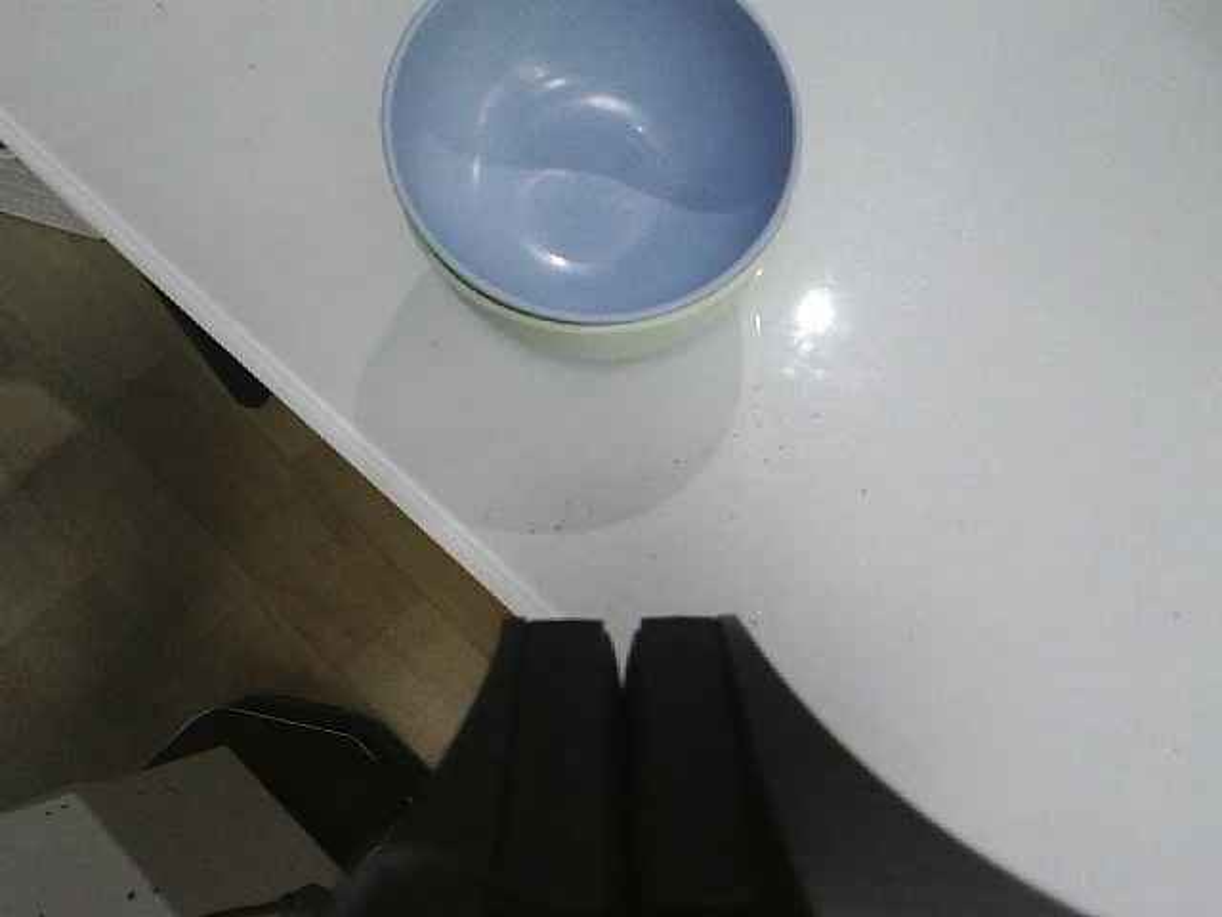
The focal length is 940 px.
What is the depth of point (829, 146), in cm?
39.3
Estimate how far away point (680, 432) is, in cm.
34.1
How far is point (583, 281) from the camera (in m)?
0.346
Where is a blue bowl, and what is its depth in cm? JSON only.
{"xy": [592, 153], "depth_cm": 35.8}
